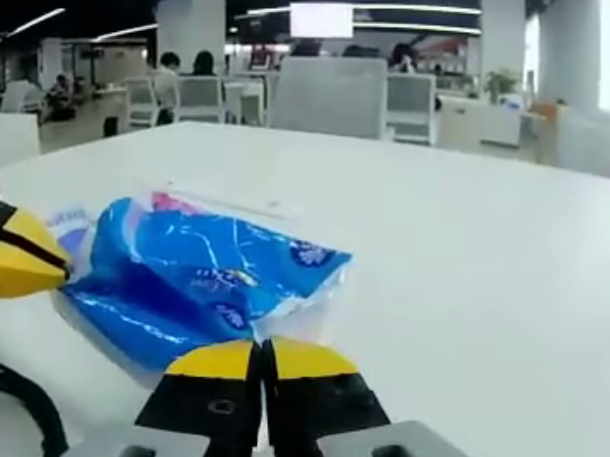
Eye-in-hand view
Estimate, in the real 3D scene, the distance from the blue plastic pack seen at 191,282 to pixel 51,125. Answer: 5502 mm.
Where along the depth axis is pixel 329,123, counting from the camera? Answer: 1353 mm.
Farther one, the blue plastic pack seen at 191,282 or pixel 51,125? Answer: Pixel 51,125.
Depth check: which is nearer the camera, pixel 375,270 or pixel 547,241? Answer: Pixel 375,270.
How far away does pixel 57,404 sit from the point where this was shot? Answer: 178 mm.
